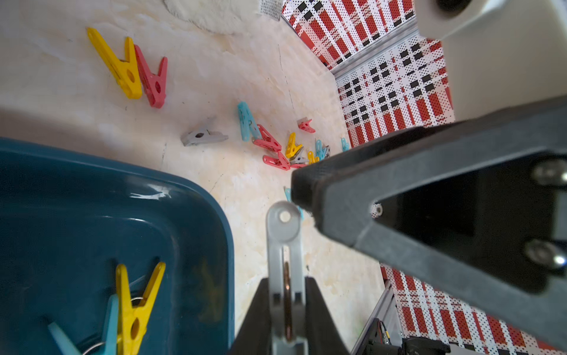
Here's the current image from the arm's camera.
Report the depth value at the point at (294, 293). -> 6.9 cm.
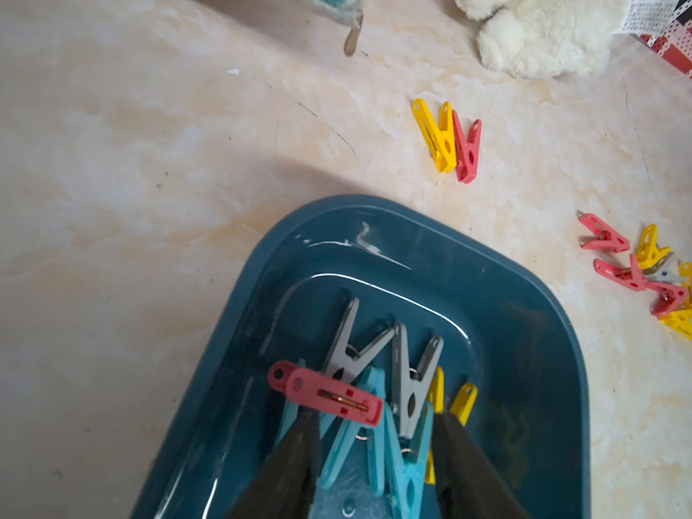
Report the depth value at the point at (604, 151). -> 30.5 cm.
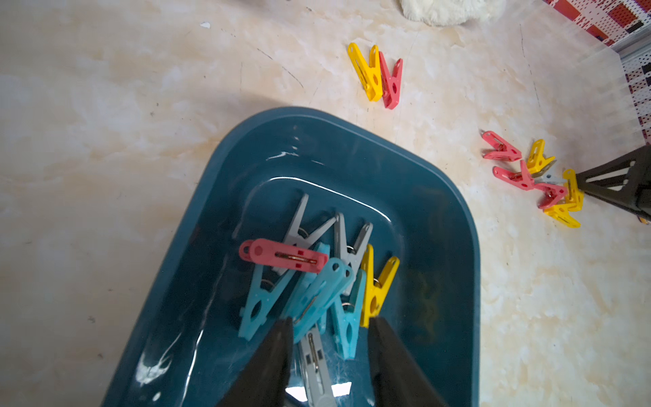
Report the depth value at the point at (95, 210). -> 13.4 cm.
